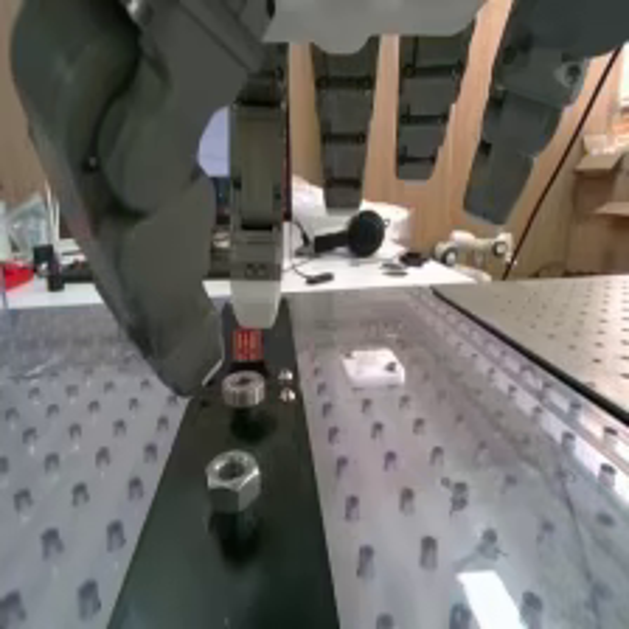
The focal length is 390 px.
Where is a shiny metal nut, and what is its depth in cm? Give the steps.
Position in the image: (234, 481)
Edges: (208, 486), (260, 477)
Span in the image = sqrt((260 - 208)^2 + (486 - 477)^2) = 53 px
Actual span ≈ 1.8 cm
Distance = focal length * actual span / span in the image = 390 * 1.8 / 53 = 13.2 cm
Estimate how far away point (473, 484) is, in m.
0.171
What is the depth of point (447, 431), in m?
0.208
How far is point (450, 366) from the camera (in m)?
0.277
